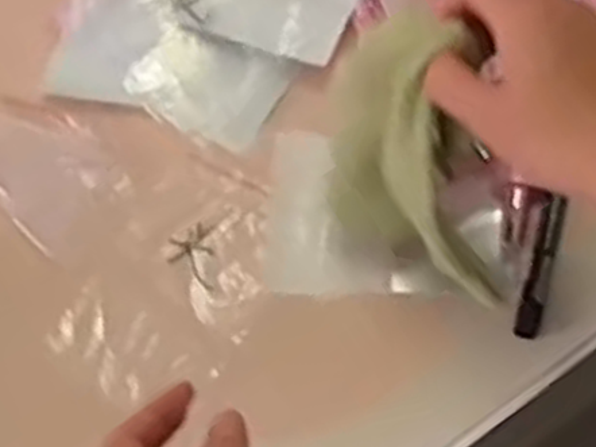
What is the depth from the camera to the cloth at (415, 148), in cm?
52.8
